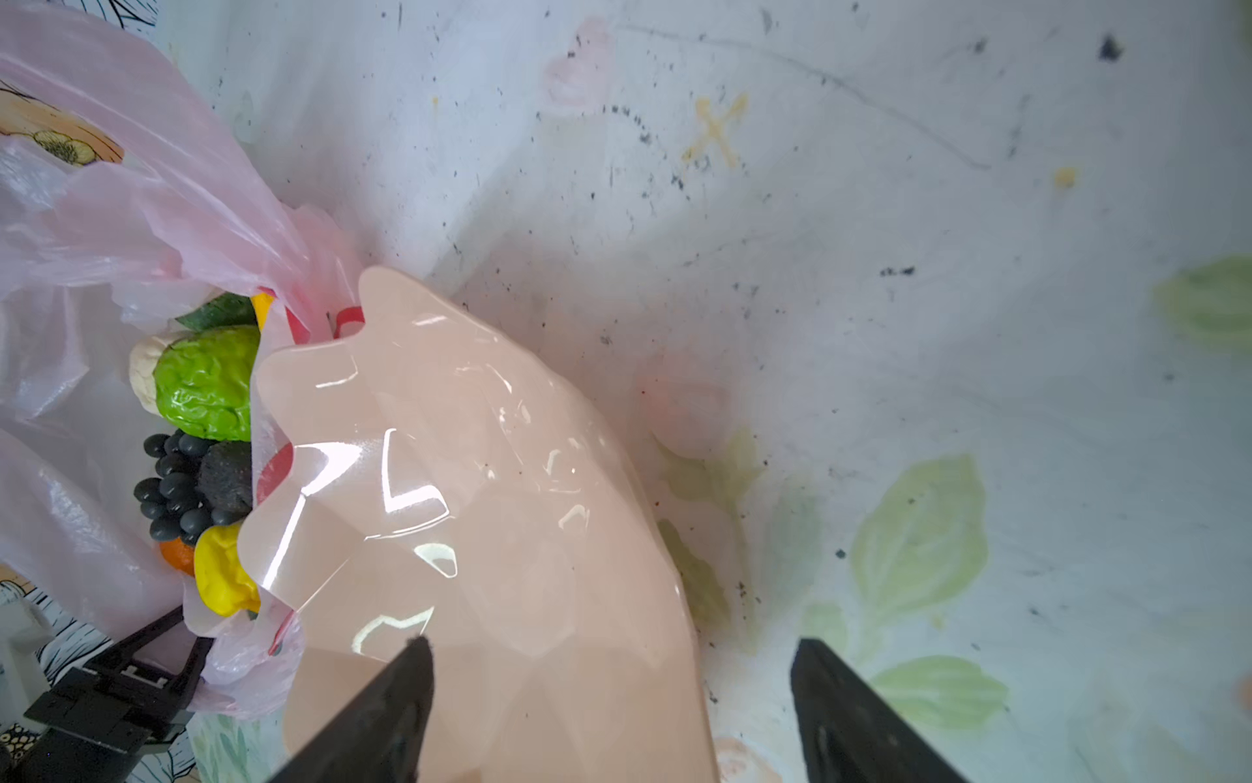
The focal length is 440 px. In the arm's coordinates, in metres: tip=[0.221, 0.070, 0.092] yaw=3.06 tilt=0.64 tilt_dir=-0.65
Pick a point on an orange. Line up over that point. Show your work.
Orange: at (178, 552)
Where the gripper would land: (726, 529)
Gap right in the image ≈ -0.418 m
Gap up in the image ≈ -0.083 m
Image right, in the arm's axes = (cos(yaw), sin(yaw)) = (cos(3.06), sin(3.06)) = (-0.997, 0.082)
Image up, in the arm's axes = (-sin(yaw), cos(yaw)) = (-0.082, -0.997)
Move = gap right × image right + gap up × image up = -0.418 × (-0.997, 0.082) + (-0.083) × (-0.082, -0.997) = (0.424, 0.048) m
New position = tip + move = (0.221, 0.070) + (0.424, 0.048) = (0.645, 0.118) m
Distance to move = √(0.424² + 0.048²) = 0.427 m
Already lined up (within 0.02 m)? 0.427 ≥ 0.02, so no
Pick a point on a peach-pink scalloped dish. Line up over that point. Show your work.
Peach-pink scalloped dish: at (475, 475)
Where the gripper would land: (726, 529)
Gap right in the image ≈ -0.099 m
Gap up in the image ≈ 0.013 m
Image right, in the arm's axes = (cos(yaw), sin(yaw)) = (cos(3.06), sin(3.06)) = (-0.997, 0.082)
Image up, in the arm's axes = (-sin(yaw), cos(yaw)) = (-0.082, -0.997)
Move = gap right × image right + gap up × image up = -0.099 × (-0.997, 0.082) + 0.013 × (-0.082, -0.997) = (0.098, -0.021) m
New position = tip + move = (0.221, 0.070) + (0.098, -0.021) = (0.319, 0.049) m
Distance to move = √(0.098² + (-0.021)²) = 0.100 m
Already lined up (within 0.02 m)? 0.100 ≥ 0.02, so no
